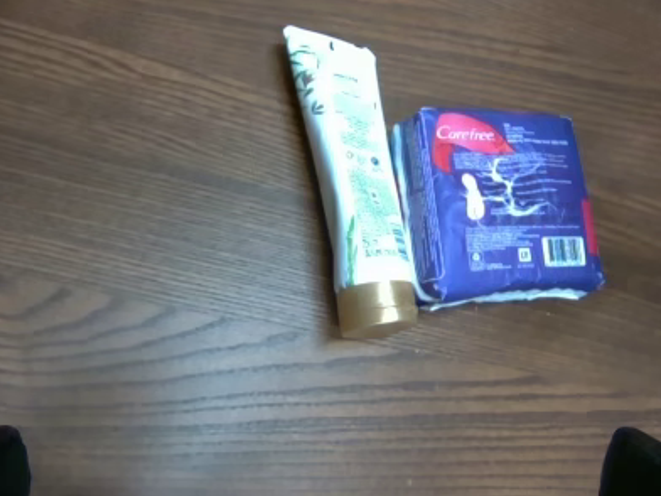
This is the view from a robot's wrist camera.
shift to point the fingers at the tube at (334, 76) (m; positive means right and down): (0.019, -0.024)
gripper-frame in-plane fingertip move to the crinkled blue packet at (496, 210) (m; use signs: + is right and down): (0.119, 0.047)
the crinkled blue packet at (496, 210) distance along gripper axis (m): 0.251
